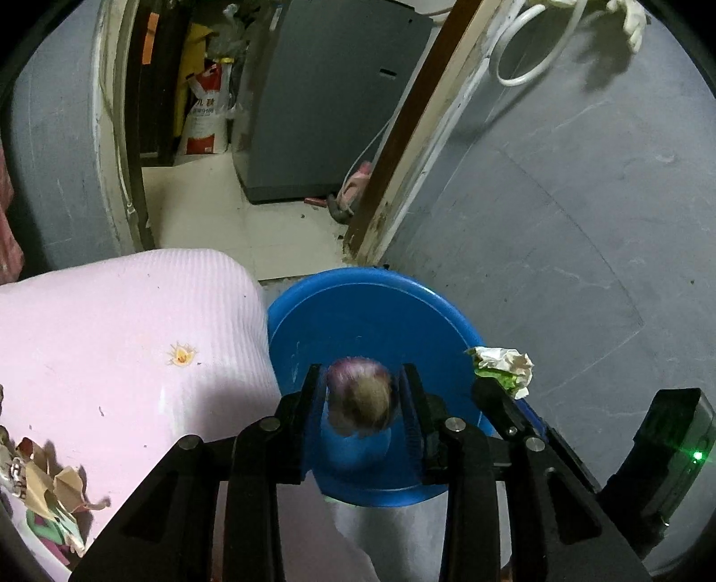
Input: What's the z-distance of point column 149, row 332 from the camera in cm?
Output: Measured from the camera, point column 149, row 332 is 12.3 cm away.
Input: Determine whether the sack near column 208, row 112 is located at a distance greater than 200 cm from the camera.
Output: no
Input: Which object, the grey wall near column 560, row 202 or point column 462, row 373, has more distance to the camera?
Output: Of the two, the grey wall near column 560, row 202 and point column 462, row 373, the farther is the grey wall near column 560, row 202.
Input: Between point column 141, row 270 and the blue plastic tub near column 372, row 305, what's closest to the camera?
Output: Comparing point column 141, row 270 and the blue plastic tub near column 372, row 305, the smaller distance from the camera belongs to point column 141, row 270.
Input: Which is further into the scene, the doorway near column 269, row 215 or the wrapper near column 504, row 365?
Output: Ranking the doorway near column 269, row 215 and the wrapper near column 504, row 365 by depth, the farther comes out as the doorway.
